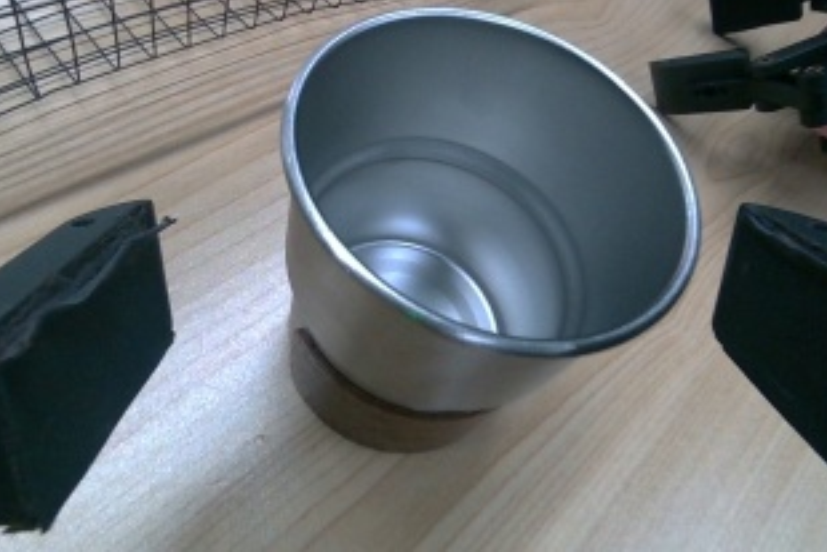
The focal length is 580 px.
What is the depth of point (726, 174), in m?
0.248
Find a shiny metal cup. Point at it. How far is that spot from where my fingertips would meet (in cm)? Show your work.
Where the fingertips would meet: at (431, 207), depth ≈ 10.8 cm
Shiny metal cup: at (494, 222), depth ≈ 16.1 cm
Ahead = object depth - fingertip depth = 16.1 - 10.8 = 5.3 cm
Right of the fingertips ≈ 2.0 cm
Down from the fingertips ≈ 0.2 cm
Total distance = sqrt(ahead^2 + right^2 + down^2) = sqrt(5.3^2 + 2.0^2 + 0.2^2) = 5.7 cm
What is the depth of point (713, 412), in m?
0.181
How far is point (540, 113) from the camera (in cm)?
14.1
